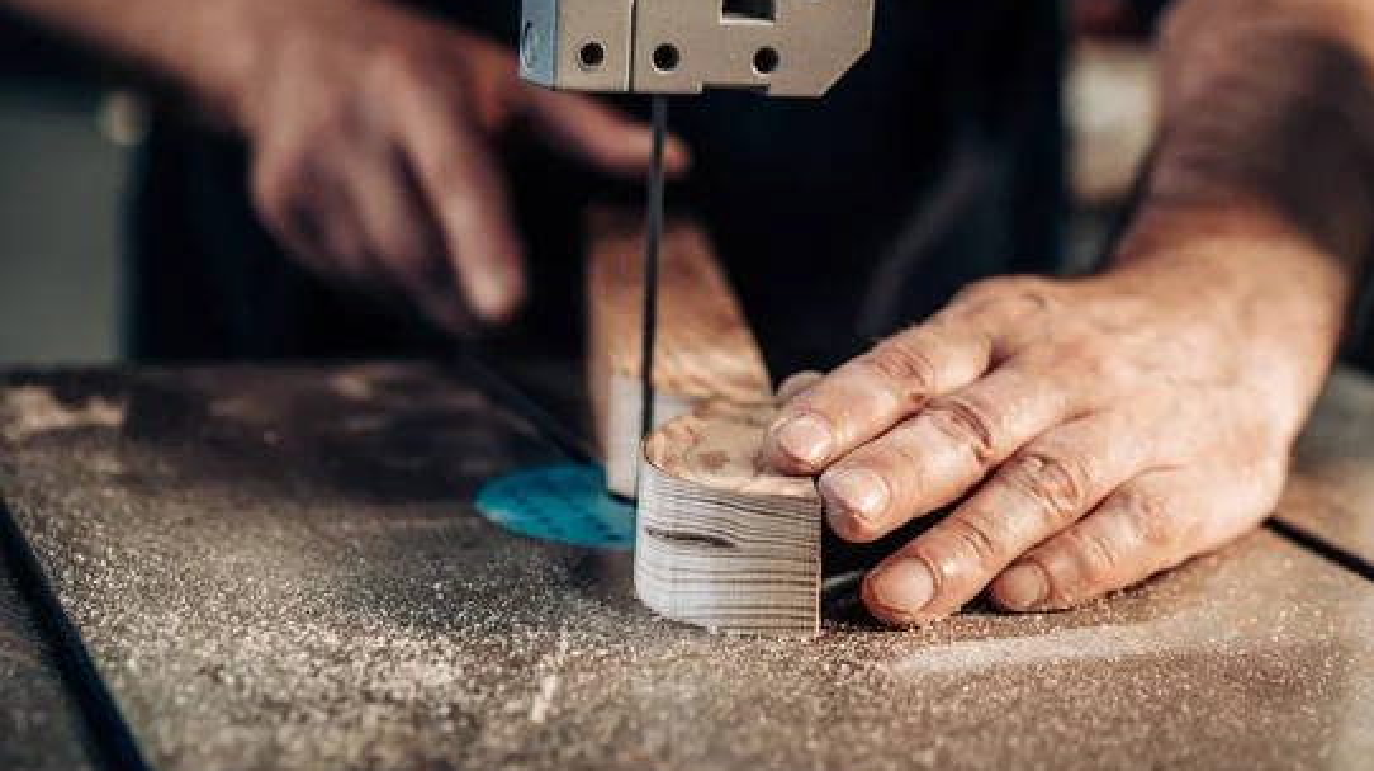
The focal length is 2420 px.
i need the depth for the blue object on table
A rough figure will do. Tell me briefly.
The camera sees the blue object on table at a depth of 34 inches.
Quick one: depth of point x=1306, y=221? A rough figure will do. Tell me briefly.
Point x=1306, y=221 is at a depth of 40 inches.
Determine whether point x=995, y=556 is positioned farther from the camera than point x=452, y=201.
no
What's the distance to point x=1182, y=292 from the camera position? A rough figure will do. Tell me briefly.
From the viewpoint of this photo, point x=1182, y=292 is 36 inches away.
